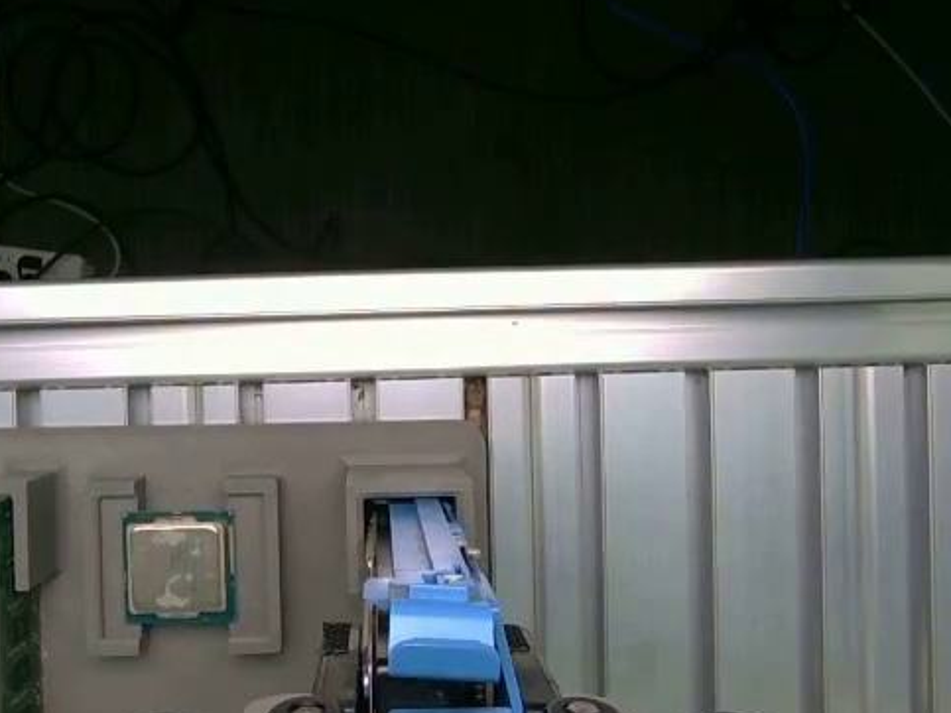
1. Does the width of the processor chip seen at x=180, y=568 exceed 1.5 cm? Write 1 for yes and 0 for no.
1
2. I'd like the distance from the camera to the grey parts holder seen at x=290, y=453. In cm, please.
26.9 cm
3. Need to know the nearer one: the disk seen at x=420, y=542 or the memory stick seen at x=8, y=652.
the disk
